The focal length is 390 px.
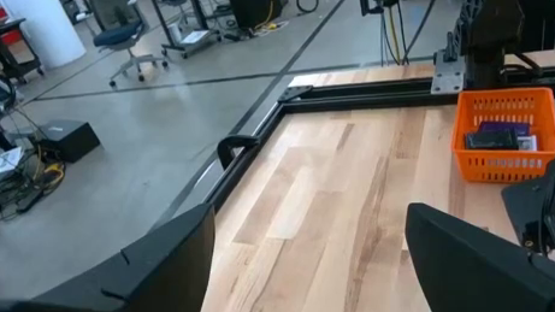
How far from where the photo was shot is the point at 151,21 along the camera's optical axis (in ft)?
17.637

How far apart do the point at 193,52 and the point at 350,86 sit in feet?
14.630

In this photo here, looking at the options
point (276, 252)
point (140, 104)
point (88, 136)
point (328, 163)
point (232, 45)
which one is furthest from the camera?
point (232, 45)

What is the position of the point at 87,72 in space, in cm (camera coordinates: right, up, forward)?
(-256.1, 111.8, 519.9)

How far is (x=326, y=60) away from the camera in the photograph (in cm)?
348.1

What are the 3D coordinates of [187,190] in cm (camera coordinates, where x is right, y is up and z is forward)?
(-54.4, -20.9, 235.1)

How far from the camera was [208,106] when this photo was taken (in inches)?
131.48

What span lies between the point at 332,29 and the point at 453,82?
12.255ft

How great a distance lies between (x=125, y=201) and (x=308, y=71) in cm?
184.0

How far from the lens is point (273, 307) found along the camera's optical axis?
1.377ft

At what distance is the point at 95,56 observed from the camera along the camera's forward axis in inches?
223.11

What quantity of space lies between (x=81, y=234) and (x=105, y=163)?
83.2cm

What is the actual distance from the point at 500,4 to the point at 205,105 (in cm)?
302.8

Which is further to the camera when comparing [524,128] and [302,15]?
[302,15]

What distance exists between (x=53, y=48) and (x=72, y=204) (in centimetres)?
347.5

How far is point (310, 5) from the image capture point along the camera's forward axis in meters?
5.180

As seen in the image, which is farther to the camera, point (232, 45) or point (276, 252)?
point (232, 45)

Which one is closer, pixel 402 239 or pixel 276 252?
pixel 402 239

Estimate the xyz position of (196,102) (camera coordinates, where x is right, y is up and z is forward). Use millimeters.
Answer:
(-725, 475, 3489)

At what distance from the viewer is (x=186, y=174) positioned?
2.524 m

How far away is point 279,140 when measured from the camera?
2.345 ft

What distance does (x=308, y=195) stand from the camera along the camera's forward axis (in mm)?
563

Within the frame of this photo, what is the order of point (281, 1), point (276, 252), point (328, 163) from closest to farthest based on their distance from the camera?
point (276, 252) < point (328, 163) < point (281, 1)
